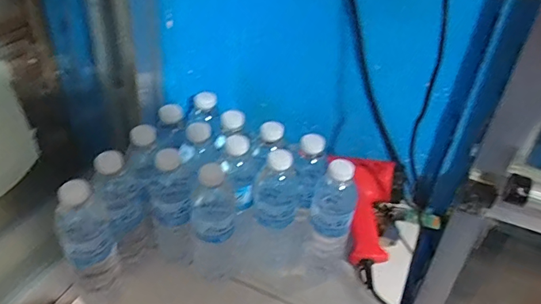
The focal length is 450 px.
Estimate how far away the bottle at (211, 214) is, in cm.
60.8
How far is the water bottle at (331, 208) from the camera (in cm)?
62.9
